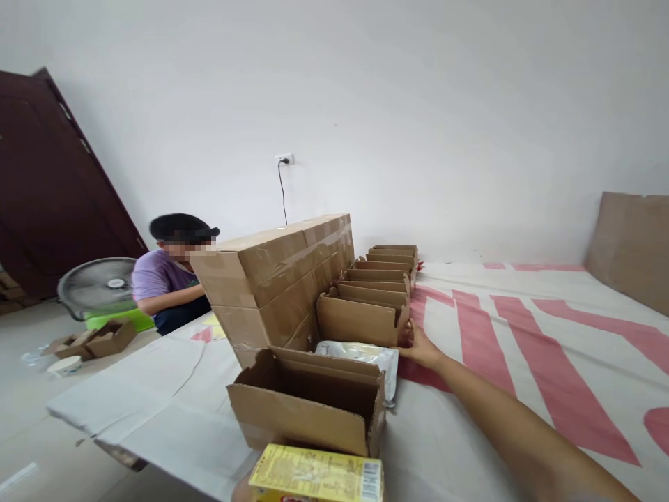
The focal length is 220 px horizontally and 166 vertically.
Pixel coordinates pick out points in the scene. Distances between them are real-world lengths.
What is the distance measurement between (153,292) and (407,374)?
1037 mm

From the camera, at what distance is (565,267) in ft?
3.260

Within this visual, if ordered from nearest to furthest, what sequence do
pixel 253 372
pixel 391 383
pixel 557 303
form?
pixel 253 372 < pixel 391 383 < pixel 557 303

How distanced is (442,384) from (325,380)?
24.9cm

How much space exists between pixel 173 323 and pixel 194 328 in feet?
0.356

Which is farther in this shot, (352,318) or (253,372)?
(352,318)

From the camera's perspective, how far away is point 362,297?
582 millimetres

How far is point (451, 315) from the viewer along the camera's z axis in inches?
27.85

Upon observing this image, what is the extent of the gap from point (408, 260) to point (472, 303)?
0.303 metres

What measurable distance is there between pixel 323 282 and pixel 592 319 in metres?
0.817

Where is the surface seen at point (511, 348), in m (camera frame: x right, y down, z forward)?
(0.451, 0.326, 0.521)

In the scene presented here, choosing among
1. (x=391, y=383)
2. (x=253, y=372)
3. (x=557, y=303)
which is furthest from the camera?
(x=557, y=303)

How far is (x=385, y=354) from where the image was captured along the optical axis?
476 millimetres

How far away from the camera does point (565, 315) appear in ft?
2.075

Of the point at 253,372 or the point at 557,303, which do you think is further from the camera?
the point at 557,303

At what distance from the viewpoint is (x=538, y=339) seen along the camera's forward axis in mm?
535

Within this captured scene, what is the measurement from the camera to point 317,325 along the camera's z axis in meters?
0.603

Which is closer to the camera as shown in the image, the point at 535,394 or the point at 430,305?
the point at 535,394

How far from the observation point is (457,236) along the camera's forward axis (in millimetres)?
1310

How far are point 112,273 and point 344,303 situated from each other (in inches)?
85.47

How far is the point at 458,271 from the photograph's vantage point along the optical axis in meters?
1.049

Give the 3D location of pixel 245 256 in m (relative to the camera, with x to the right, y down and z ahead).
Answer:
(-0.146, 0.012, 0.368)

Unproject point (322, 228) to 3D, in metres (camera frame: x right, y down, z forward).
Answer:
(-0.032, -0.085, 0.637)
